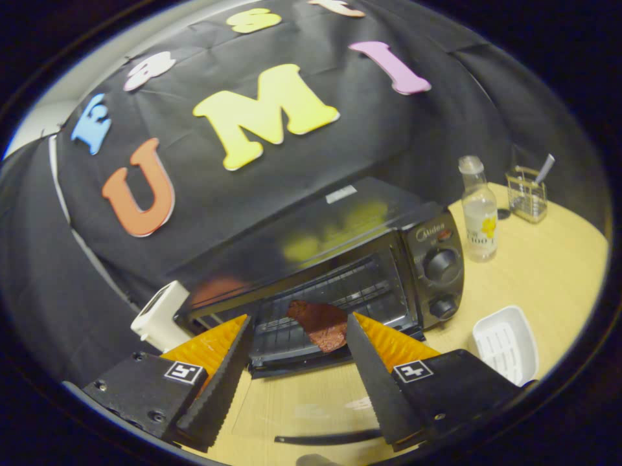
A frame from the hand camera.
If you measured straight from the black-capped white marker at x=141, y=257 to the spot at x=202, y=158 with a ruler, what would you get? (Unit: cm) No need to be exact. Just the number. No black-capped white marker visible
Which has the larger depth value, the black electric oven at x=373, y=226 or the spot at x=192, y=226? spot at x=192, y=226
